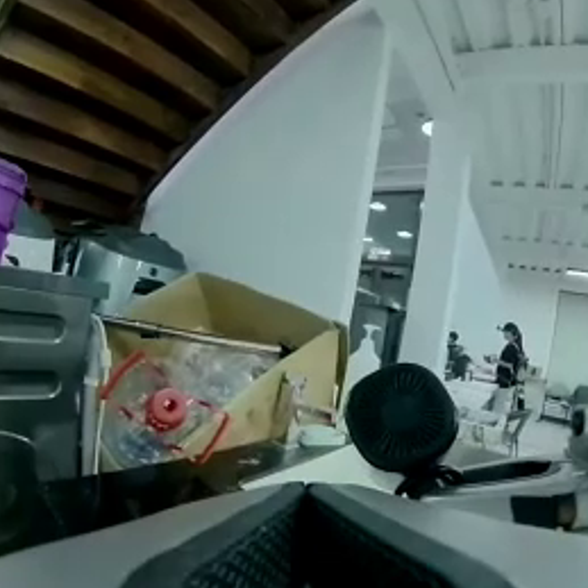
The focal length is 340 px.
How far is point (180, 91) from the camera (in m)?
1.603
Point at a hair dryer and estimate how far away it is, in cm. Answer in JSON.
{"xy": [402, 421], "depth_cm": 20.7}
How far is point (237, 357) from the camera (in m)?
0.882
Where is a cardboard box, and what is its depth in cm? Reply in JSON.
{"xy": [198, 382], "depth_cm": 69.8}
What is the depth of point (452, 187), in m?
2.057
